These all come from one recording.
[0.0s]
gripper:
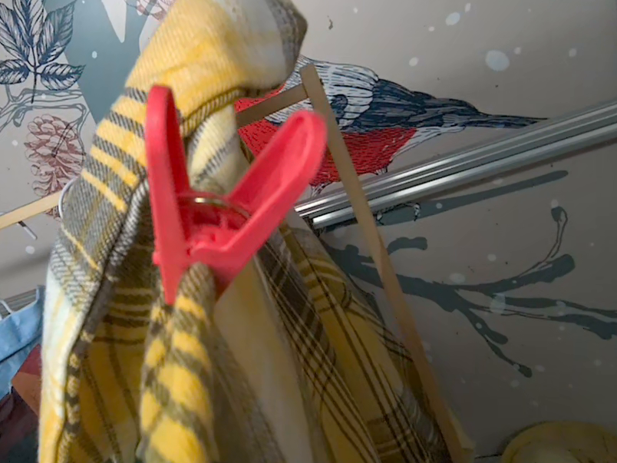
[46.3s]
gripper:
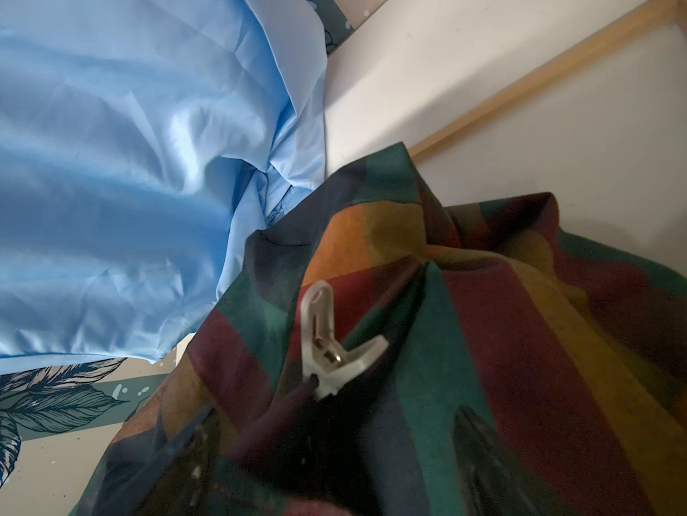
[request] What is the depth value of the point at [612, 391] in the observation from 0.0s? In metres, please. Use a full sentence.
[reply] Relative to the camera, the point at [612, 391] in the observation from 0.0s sits at a depth of 0.853 m.
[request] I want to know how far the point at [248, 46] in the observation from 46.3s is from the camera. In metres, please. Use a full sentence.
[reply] The depth of the point at [248, 46] in the observation from 46.3s is 0.246 m.
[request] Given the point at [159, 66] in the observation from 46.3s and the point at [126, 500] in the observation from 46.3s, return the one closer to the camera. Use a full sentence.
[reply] The point at [159, 66] in the observation from 46.3s and the point at [126, 500] in the observation from 46.3s differ in depth, and the closer of them is the point at [126, 500] in the observation from 46.3s.
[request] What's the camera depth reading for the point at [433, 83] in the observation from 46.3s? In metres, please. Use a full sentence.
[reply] The point at [433, 83] in the observation from 46.3s is at a depth of 0.317 m.
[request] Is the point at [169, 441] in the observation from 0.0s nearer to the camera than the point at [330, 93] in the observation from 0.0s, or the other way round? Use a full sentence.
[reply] Between the point at [330, 93] in the observation from 0.0s and the point at [169, 441] in the observation from 0.0s, the lens is nearest to the point at [169, 441] in the observation from 0.0s.
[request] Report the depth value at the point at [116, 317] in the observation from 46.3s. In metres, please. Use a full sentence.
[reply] The distance between the camera and the point at [116, 317] in the observation from 46.3s comes out to 0.300 m.
